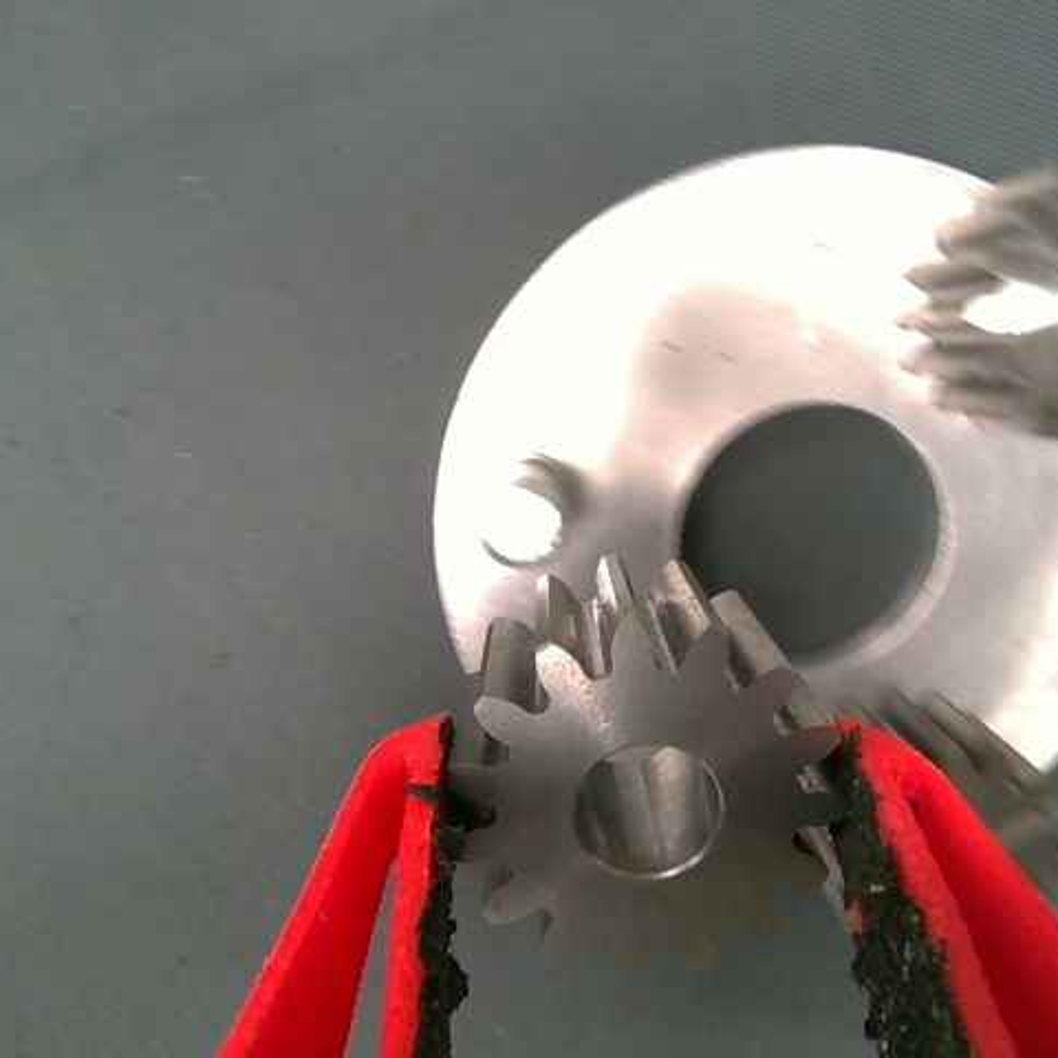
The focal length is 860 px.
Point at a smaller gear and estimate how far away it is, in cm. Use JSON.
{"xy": [642, 783], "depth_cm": 9.7}
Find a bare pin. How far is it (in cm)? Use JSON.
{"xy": [541, 503], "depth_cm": 15.8}
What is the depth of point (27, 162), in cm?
15.3
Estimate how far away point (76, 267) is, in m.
0.157
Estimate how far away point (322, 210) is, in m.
0.156
